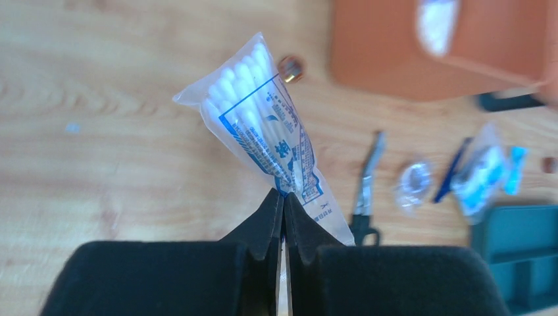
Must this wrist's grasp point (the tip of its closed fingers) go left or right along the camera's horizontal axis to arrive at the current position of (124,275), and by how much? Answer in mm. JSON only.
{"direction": "left", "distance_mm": 17}

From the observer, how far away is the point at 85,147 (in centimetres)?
22.4

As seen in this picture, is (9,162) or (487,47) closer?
(9,162)

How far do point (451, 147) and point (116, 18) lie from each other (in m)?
0.402

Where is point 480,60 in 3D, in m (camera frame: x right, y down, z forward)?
(0.206, -0.105, 0.294)

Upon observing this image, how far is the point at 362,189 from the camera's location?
1.051 feet

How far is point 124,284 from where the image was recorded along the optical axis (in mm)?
31

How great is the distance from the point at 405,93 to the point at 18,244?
369mm

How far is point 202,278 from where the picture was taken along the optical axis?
0.031m

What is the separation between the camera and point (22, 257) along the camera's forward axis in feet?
0.693

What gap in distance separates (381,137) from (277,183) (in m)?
0.226

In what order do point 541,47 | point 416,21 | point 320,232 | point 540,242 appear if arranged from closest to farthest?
1. point 320,232
2. point 416,21
3. point 541,47
4. point 540,242

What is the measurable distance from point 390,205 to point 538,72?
0.188m

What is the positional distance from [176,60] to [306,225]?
214 millimetres

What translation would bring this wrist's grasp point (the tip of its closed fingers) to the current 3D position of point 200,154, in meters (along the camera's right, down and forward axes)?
(-0.075, -0.024, 0.108)

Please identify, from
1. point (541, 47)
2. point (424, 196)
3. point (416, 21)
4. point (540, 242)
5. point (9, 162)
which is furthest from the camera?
point (540, 242)

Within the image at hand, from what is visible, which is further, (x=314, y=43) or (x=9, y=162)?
(x=314, y=43)

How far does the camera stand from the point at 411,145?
0.350 metres

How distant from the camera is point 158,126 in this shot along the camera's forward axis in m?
0.244

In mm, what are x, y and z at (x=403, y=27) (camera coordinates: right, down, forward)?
(84, -93, 197)

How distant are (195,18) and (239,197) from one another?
16.8 centimetres

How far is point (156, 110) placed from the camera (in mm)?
243

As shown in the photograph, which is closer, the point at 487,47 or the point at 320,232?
the point at 320,232

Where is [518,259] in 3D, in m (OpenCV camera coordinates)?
(0.346, 0.144, 0.413)

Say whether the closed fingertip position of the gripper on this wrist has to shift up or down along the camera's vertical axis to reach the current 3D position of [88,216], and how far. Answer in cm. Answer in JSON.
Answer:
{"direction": "down", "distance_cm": 2.7}

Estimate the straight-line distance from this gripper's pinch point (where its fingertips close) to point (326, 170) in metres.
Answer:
0.164

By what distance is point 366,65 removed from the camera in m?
0.246
